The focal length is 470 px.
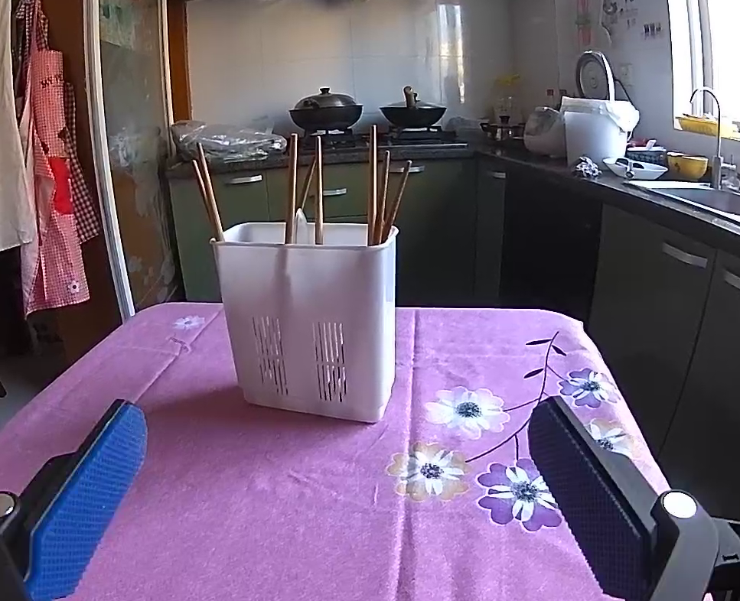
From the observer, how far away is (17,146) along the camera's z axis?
100.2 cm

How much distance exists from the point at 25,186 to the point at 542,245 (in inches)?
61.73

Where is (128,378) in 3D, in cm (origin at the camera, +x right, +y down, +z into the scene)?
(-26.0, 8.8, 46.2)

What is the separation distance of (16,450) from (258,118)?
212.7cm

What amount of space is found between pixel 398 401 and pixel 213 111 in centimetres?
213.7

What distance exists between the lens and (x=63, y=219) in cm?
112.6

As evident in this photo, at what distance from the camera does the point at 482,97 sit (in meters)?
2.314

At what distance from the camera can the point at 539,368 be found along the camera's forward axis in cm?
46.5

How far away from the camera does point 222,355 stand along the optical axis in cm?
50.9

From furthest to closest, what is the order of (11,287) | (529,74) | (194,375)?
1. (529,74)
2. (11,287)
3. (194,375)

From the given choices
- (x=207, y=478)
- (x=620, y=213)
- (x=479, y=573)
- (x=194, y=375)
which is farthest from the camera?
(x=620, y=213)

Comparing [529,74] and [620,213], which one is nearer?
[620,213]

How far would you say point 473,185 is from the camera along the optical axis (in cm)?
191.9

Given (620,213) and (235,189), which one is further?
(235,189)

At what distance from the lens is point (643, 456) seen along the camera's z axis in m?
0.326

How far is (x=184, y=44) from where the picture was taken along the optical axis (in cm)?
194.7

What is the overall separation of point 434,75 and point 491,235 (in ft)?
3.280

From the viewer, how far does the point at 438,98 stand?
7.474ft

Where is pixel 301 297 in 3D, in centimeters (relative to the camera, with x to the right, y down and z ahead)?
(-5.2, -0.3, 35.8)

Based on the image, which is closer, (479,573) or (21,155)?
(479,573)

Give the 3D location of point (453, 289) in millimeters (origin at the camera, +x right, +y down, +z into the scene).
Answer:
(376, -48, 2108)

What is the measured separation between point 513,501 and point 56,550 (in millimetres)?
305

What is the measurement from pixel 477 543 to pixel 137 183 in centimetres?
158.6
